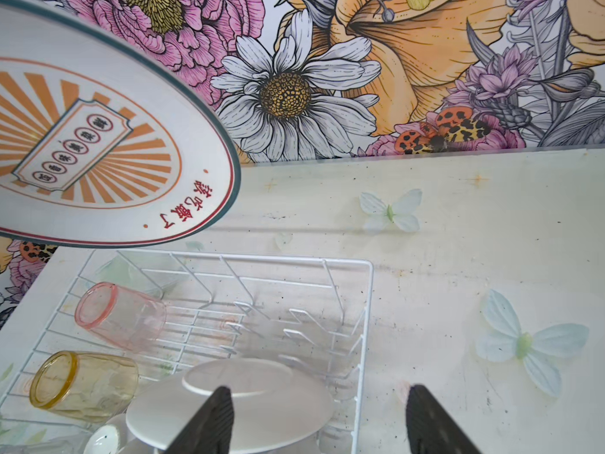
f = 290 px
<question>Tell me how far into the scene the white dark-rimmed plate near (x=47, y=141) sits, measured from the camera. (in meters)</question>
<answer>0.185 meters</answer>
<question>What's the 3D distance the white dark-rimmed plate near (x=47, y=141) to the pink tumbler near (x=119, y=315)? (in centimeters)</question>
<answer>30.8 centimeters</answer>
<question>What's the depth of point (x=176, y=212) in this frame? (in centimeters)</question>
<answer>25.0 centimeters</answer>
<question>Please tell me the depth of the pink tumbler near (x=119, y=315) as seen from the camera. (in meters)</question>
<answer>0.422 meters</answer>
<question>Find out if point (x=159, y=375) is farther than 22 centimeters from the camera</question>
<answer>Yep</answer>
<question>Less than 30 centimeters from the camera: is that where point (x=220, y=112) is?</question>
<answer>Nope</answer>
